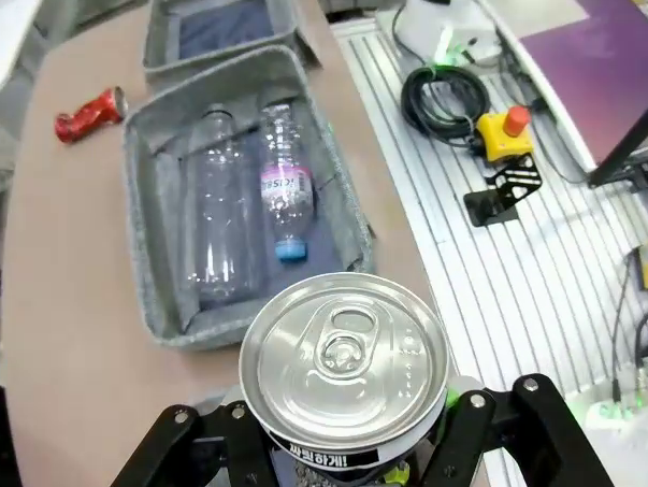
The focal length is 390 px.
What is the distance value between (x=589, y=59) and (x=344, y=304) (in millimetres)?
787

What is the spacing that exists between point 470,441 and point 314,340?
0.051 m

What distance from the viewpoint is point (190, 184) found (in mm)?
466

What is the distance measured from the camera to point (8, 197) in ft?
5.255

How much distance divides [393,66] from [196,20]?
0.382m

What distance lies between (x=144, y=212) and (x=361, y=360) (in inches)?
14.25

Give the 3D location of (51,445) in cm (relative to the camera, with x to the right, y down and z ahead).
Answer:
(-35.5, 25.9, 36.7)

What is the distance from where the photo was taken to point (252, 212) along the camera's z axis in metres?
0.449

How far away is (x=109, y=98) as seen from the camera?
1.619ft

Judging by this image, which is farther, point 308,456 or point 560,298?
point 560,298

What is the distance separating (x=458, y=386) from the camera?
4.30 inches

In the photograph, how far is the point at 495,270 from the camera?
547 millimetres

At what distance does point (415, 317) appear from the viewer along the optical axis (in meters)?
0.110

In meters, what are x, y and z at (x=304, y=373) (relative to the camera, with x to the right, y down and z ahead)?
(-0.005, 0.035, 0.101)

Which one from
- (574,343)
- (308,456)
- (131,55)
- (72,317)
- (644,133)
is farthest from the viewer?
(131,55)

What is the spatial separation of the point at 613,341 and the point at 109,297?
28.84 inches

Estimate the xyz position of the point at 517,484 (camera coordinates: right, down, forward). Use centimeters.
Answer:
(27.2, 33.7, 42.6)

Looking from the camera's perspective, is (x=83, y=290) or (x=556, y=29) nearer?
(x=83, y=290)

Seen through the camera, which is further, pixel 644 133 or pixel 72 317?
pixel 72 317

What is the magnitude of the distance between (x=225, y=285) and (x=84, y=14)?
2.910 m

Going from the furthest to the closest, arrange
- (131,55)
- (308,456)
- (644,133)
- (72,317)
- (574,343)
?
(131,55)
(574,343)
(72,317)
(644,133)
(308,456)

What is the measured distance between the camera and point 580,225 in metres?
0.560

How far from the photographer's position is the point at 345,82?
520 mm
